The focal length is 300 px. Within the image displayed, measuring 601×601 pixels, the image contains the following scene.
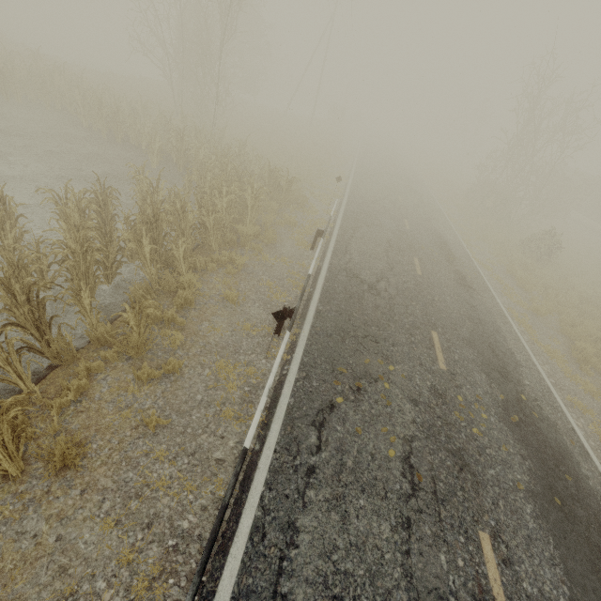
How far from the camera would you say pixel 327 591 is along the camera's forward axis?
3.72 meters

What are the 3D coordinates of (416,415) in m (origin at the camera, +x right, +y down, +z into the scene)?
(2.41, 2.39, 6.24)

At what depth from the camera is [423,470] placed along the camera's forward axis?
17.4 ft

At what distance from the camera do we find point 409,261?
41.2 feet

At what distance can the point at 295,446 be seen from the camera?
5.08 m

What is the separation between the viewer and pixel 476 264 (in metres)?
15.1

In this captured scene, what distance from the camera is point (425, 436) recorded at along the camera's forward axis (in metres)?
5.90

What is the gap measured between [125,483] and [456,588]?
4.77m

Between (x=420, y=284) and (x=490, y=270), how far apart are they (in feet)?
21.9

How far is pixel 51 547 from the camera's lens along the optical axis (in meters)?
3.50

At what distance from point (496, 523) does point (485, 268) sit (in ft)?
43.8

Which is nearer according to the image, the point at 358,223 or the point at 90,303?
the point at 90,303

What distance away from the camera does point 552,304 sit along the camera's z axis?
13641 mm

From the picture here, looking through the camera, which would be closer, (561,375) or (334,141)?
(561,375)

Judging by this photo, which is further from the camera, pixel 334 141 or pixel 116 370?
pixel 334 141

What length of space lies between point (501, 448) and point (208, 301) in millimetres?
7272

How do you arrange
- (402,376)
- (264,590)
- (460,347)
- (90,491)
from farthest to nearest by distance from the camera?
(460,347) > (402,376) > (90,491) > (264,590)

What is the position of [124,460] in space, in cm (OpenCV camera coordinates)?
(-256, 233, 438)

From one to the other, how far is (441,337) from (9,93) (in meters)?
24.0

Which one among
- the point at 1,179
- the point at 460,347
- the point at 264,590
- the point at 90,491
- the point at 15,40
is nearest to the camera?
the point at 264,590

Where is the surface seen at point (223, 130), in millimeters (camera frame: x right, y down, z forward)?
(-4091, -9060, 16062)

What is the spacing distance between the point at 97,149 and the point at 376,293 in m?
13.8
